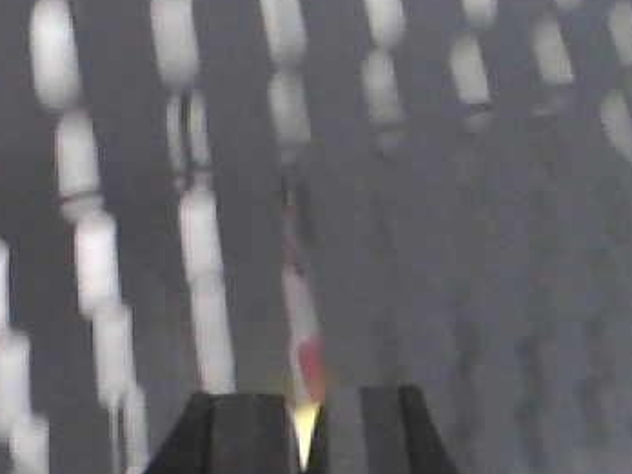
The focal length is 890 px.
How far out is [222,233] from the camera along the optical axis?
144mm

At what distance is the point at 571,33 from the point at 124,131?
0.259ft

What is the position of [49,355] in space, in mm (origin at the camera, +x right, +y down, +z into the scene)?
(-42, 19, 142)

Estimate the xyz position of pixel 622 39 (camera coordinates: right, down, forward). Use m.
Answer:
(0.055, -0.035, 0.161)

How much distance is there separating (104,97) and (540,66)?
7.4 cm

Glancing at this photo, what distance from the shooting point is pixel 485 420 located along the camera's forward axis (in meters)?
0.176

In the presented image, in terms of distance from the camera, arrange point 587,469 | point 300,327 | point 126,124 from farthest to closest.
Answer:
point 587,469, point 300,327, point 126,124

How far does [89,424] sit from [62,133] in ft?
0.158

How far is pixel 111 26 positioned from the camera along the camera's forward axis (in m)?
0.129

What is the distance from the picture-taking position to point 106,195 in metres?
0.137

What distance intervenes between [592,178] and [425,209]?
3.5cm

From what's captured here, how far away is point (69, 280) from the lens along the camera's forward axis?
0.458ft

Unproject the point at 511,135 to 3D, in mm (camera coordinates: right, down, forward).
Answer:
(34, -18, 157)

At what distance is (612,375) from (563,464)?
2.2 cm

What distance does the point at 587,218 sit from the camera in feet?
0.556

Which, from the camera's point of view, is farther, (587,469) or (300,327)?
(587,469)

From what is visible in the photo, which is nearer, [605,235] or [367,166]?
[367,166]

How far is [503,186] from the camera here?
15.9 centimetres

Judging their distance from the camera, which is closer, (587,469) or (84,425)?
(84,425)

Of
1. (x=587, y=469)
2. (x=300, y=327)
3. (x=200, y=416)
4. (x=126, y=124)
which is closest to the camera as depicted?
(x=200, y=416)

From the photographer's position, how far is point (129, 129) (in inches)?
5.29

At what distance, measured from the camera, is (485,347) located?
0.169 m

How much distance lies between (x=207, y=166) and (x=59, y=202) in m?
0.023
